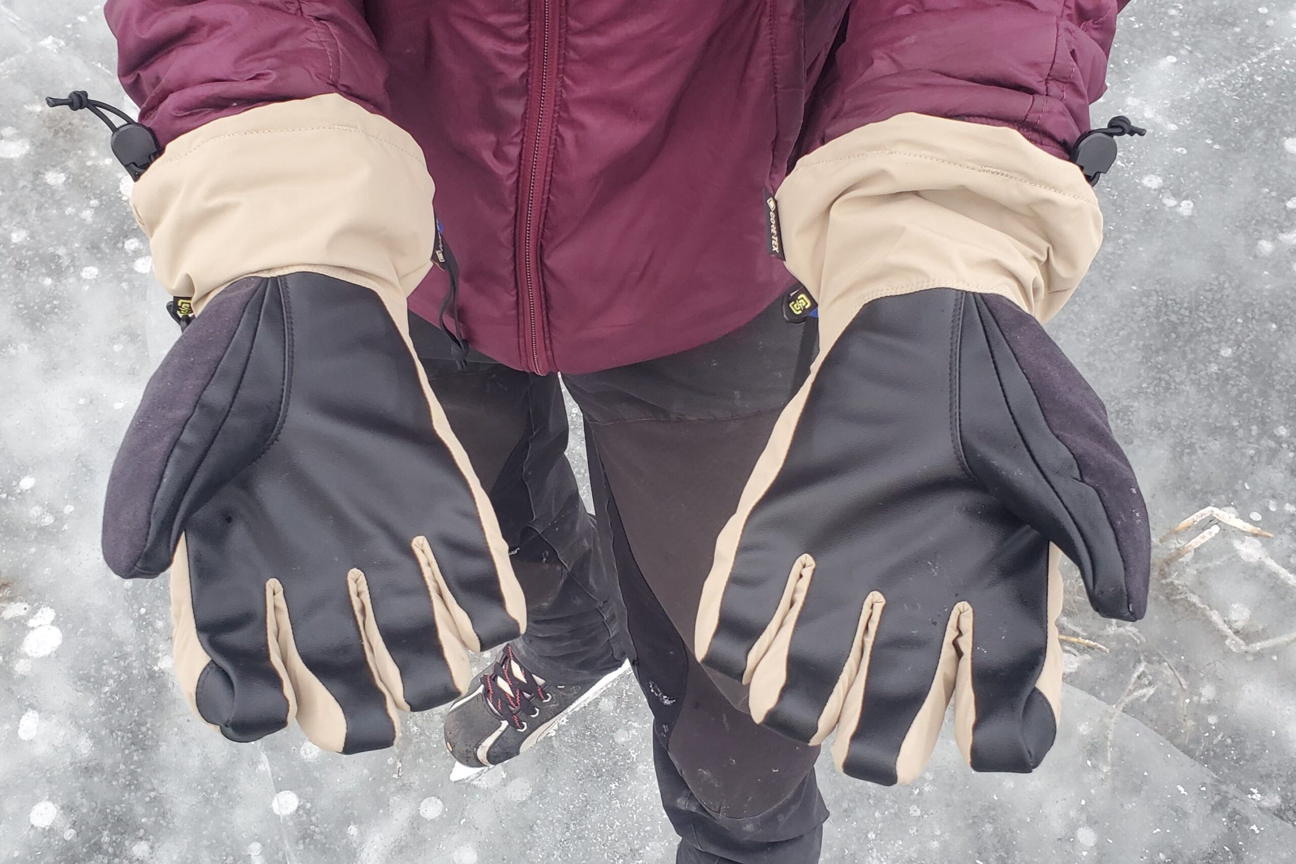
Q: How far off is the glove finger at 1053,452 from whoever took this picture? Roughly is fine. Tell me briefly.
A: 481 millimeters from the camera.
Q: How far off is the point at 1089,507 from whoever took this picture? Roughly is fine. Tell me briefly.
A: 472 millimeters from the camera.
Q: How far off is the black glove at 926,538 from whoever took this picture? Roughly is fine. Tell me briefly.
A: 497 millimeters from the camera.
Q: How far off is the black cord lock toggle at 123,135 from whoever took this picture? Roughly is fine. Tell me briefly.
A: 514 millimeters from the camera.
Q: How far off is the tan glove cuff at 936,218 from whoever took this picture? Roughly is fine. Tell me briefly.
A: 506 millimeters from the camera.
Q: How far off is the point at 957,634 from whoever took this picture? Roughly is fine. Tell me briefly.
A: 500 millimeters from the camera.
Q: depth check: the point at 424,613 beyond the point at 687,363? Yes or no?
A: No.
